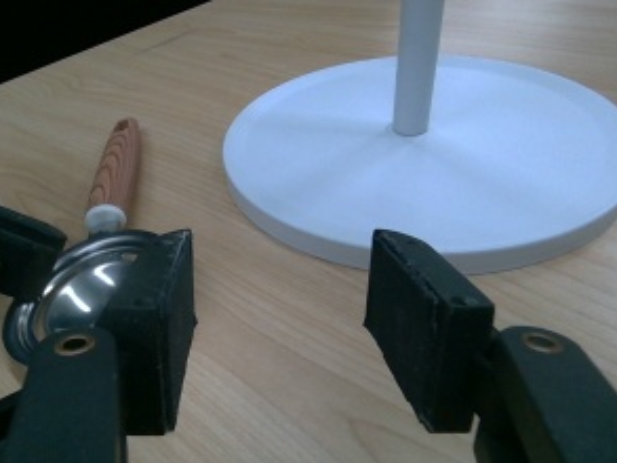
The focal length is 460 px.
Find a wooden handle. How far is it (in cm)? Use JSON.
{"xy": [118, 165], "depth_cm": 24.6}
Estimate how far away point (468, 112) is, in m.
0.25
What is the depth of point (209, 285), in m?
0.20
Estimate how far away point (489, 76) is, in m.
0.28
